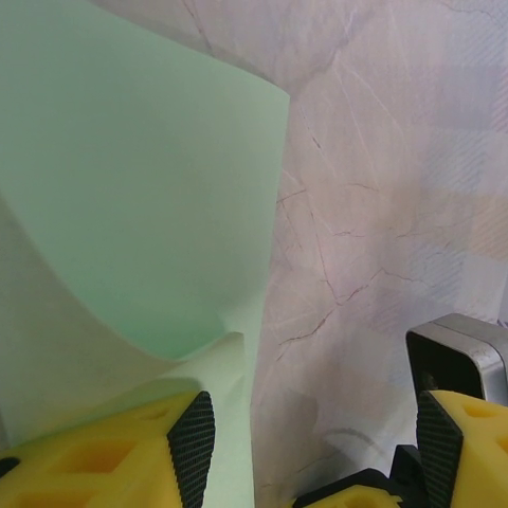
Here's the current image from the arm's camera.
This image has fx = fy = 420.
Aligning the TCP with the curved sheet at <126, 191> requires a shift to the left.
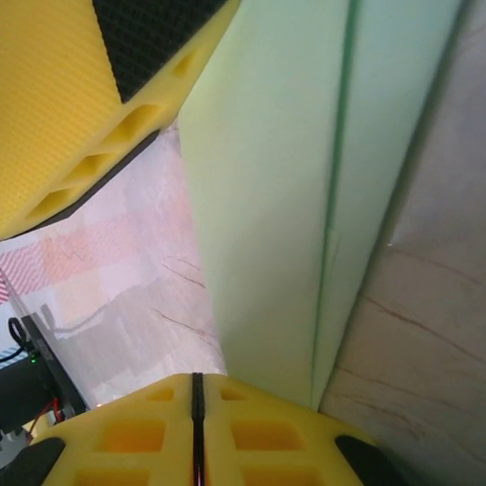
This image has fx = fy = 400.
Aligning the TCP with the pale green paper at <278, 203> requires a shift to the right.
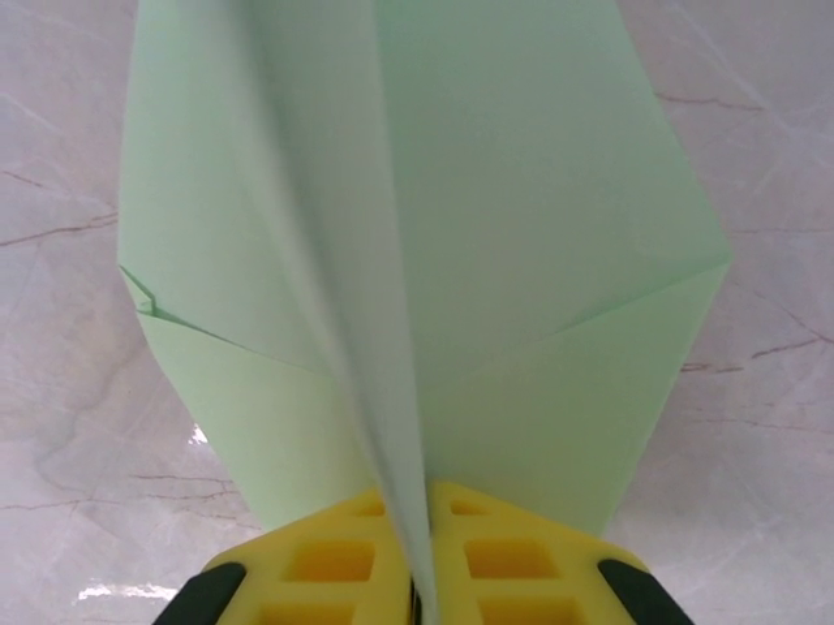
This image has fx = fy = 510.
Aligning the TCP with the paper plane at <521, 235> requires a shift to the right.
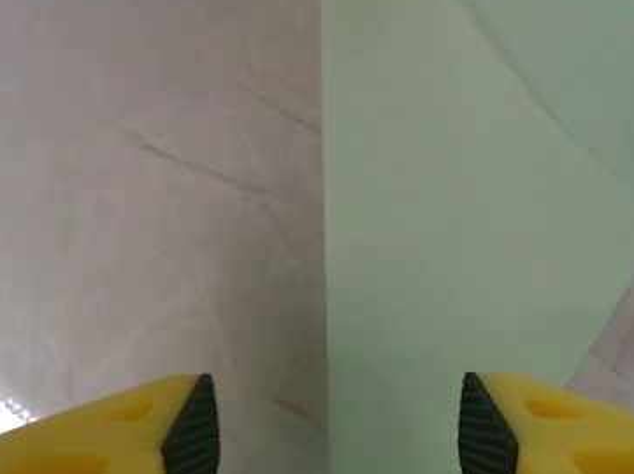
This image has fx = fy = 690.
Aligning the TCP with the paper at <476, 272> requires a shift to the right.
